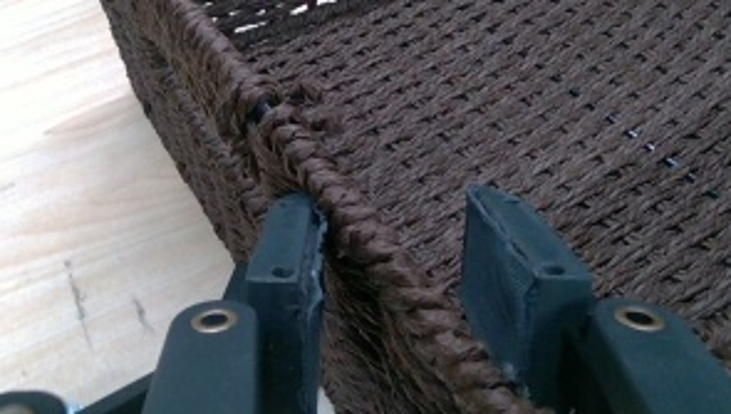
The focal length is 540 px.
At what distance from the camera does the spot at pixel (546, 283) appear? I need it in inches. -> Looks like 3.0 inches.
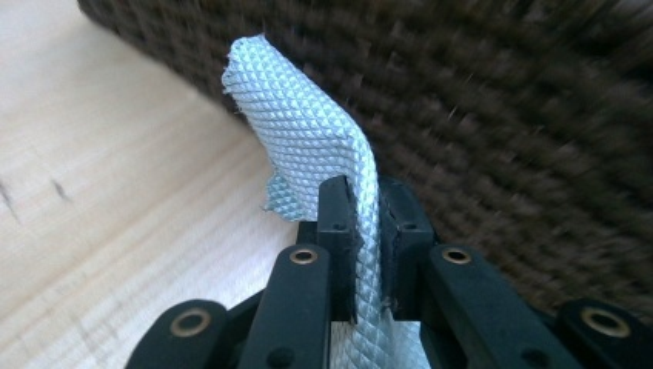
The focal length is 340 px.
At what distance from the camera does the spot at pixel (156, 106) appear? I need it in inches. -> Looks like 7.7 inches.
